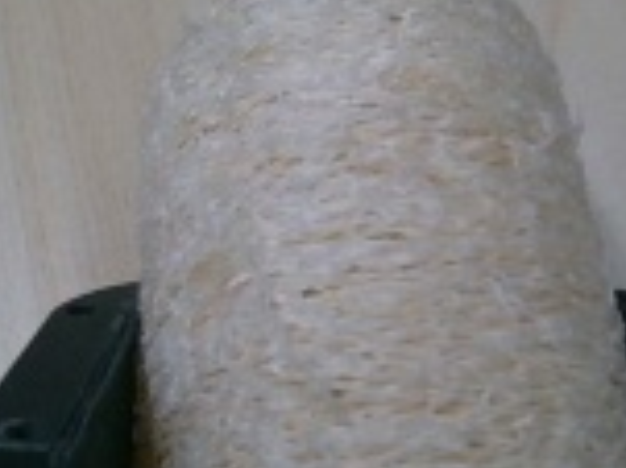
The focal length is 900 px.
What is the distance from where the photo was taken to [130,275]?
0.13 m

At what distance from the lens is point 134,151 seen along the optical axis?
0.472 feet

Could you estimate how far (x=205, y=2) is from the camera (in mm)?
157

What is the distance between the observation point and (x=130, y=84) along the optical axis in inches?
5.89

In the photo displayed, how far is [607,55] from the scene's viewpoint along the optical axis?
0.491 ft
